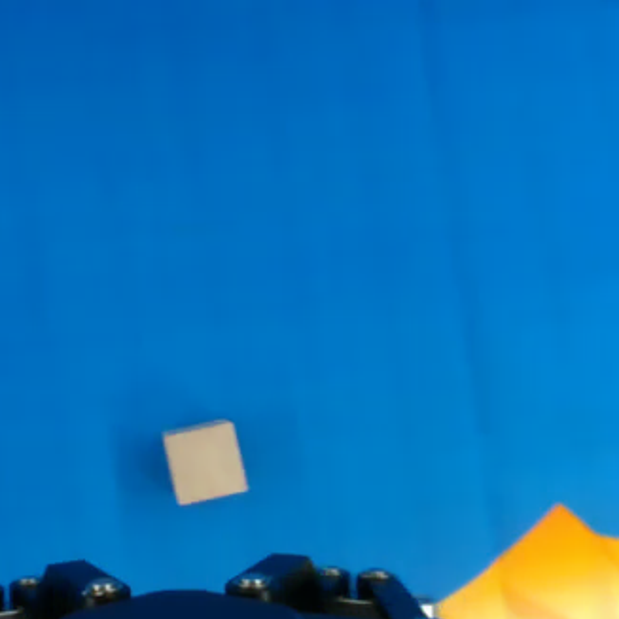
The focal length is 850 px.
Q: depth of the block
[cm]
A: approximately 38.1 cm
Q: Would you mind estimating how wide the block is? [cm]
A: approximately 3.1 cm
